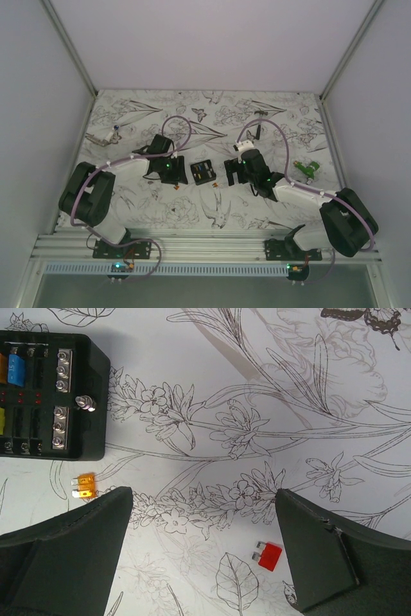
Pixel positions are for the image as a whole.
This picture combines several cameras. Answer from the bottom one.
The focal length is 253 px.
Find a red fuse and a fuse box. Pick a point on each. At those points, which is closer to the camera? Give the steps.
Red fuse: pixel (270, 555), depth ~ 19.5 cm
Fuse box: pixel (90, 365), depth ~ 16.7 cm
Depths: 16.7 < 19.5
Closer to the camera: fuse box
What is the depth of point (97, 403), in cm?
18.6
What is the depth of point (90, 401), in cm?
18.1
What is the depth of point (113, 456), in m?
0.199
